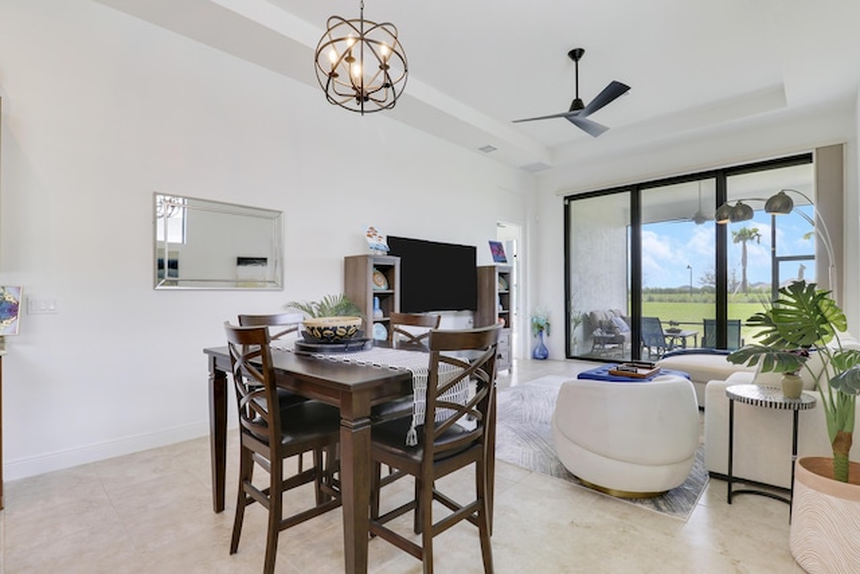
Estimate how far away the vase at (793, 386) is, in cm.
215.9
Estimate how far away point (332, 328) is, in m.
2.090
